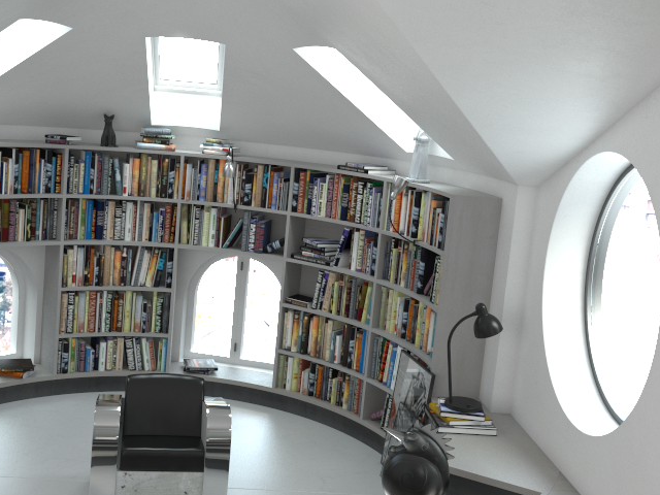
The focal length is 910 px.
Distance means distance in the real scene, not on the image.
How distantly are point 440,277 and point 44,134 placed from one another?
137 inches

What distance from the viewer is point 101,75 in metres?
6.80

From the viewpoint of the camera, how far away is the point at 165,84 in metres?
7.51

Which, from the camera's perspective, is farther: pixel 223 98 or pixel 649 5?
pixel 223 98

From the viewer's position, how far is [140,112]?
7.40 m

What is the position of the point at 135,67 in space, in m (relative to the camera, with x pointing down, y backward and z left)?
(-1.35, -6.78, 1.46)

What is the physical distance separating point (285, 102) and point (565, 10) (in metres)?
3.69

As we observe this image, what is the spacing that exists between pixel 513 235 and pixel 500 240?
23cm

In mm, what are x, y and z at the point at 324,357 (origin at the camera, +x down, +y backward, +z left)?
(885, -7416, 48)

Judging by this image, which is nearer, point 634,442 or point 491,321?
point 634,442

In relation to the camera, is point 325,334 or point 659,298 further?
point 659,298

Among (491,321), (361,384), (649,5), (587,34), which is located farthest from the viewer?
(361,384)

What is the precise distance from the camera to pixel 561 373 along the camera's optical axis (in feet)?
17.6

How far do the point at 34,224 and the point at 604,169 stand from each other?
436 cm

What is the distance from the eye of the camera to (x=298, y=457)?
22.0 ft

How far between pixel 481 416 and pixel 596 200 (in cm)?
145

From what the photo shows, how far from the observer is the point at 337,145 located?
24.4 feet

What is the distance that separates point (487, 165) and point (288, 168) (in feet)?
7.43

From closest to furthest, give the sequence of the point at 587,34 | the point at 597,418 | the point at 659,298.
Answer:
the point at 587,34
the point at 597,418
the point at 659,298

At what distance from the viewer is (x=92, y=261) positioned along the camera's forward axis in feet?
24.5

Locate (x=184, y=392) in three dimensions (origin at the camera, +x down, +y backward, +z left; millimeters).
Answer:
(943, -5956, 952)

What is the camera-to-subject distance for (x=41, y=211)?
23.5 feet

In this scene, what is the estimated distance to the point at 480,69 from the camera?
163 inches
